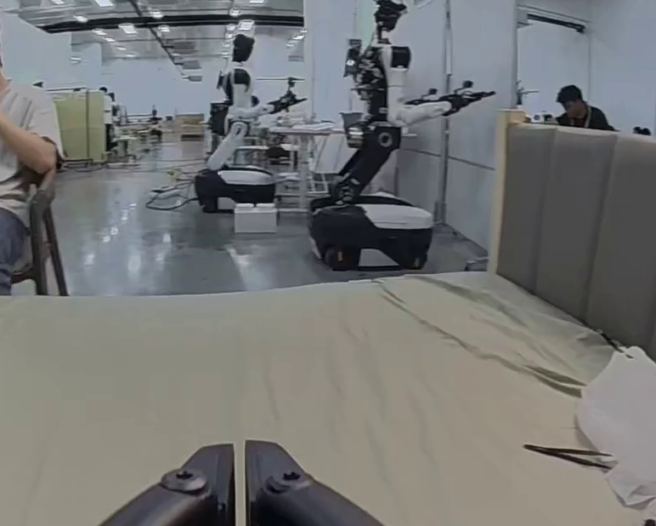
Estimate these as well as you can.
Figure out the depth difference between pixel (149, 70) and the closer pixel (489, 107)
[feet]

13.4ft.

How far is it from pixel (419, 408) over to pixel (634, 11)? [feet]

26.9ft.

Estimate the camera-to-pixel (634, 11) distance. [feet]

19.6ft.

